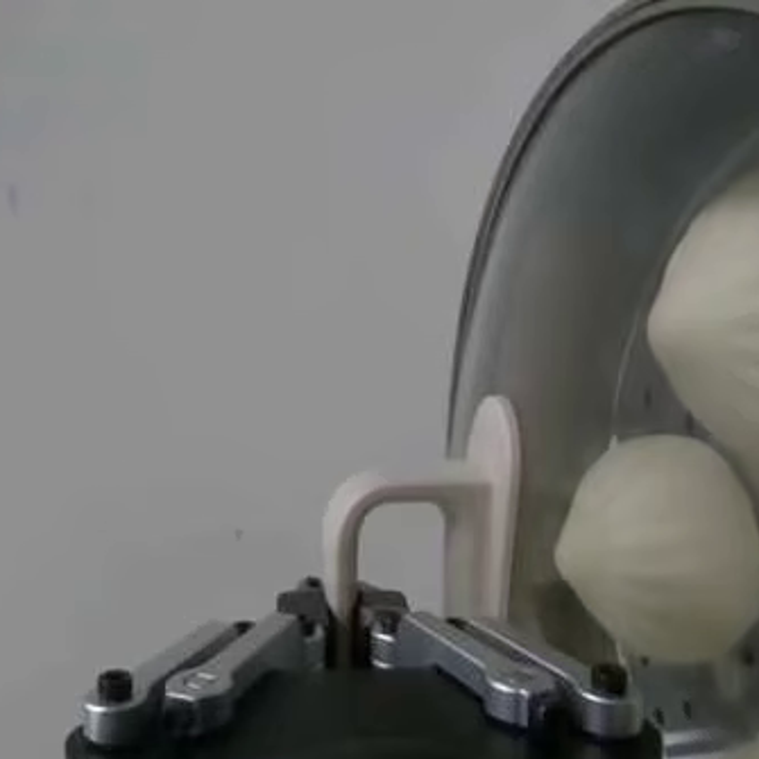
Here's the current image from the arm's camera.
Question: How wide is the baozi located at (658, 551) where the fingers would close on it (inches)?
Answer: 2.5 inches

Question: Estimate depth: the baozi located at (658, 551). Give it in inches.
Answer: 9.3 inches

